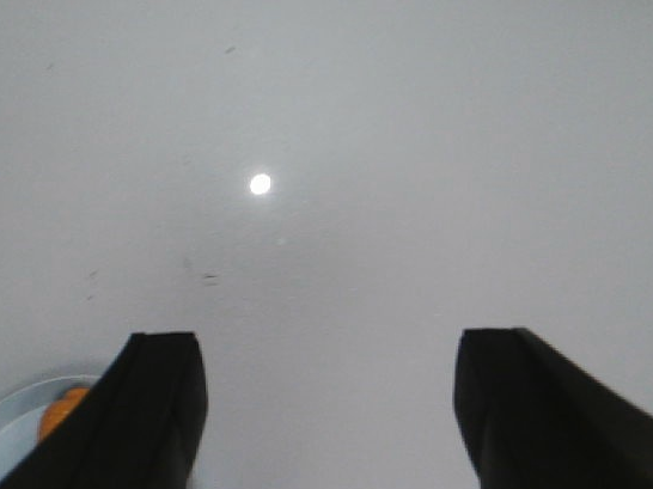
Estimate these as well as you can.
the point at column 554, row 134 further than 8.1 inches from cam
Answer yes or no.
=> Yes
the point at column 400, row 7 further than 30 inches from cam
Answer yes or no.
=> No
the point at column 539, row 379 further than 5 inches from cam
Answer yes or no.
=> No
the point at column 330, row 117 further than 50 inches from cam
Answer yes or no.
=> No
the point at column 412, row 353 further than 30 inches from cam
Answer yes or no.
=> No
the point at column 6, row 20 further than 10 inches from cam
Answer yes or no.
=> Yes
